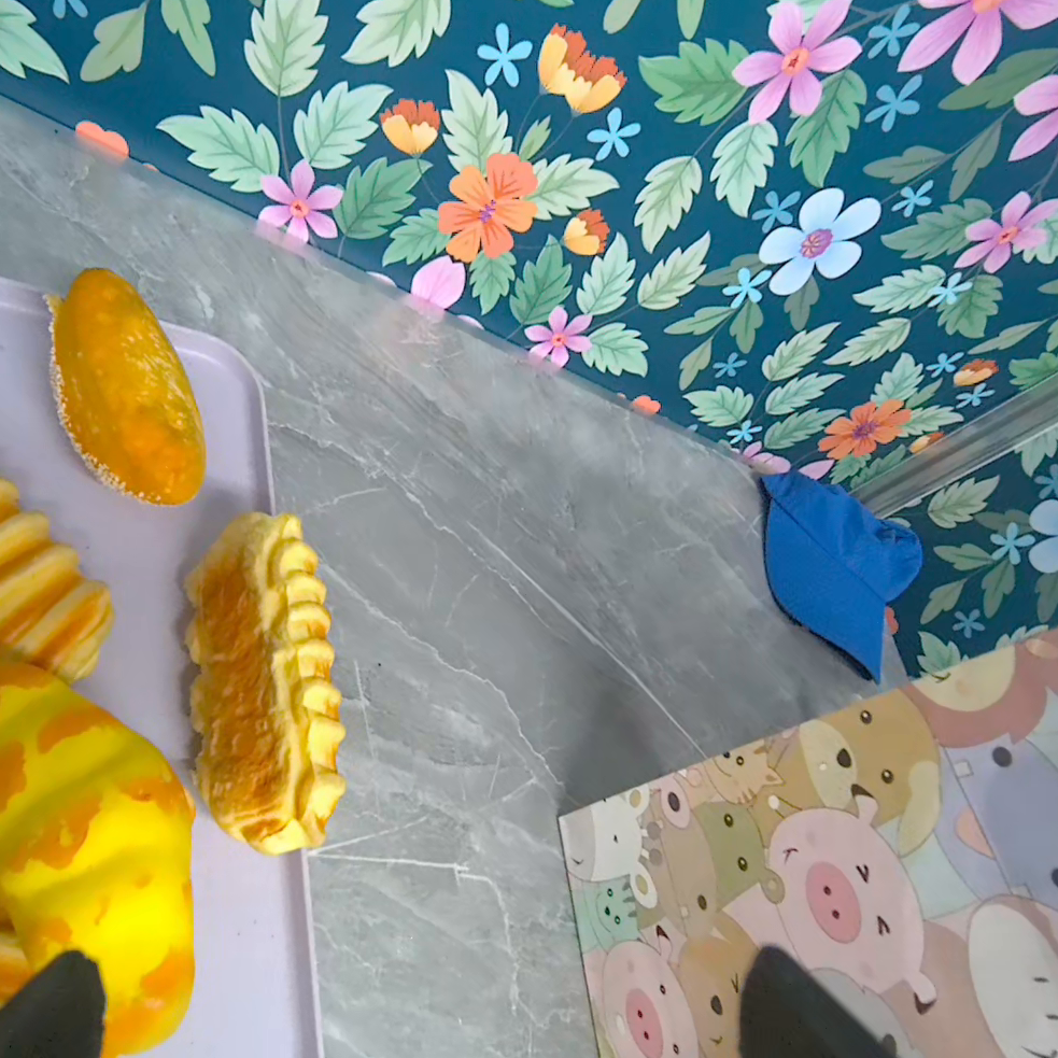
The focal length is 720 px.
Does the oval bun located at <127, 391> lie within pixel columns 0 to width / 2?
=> Yes
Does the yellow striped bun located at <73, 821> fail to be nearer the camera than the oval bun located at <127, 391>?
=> No
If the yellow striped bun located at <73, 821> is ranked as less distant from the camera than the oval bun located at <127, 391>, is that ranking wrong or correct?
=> Correct
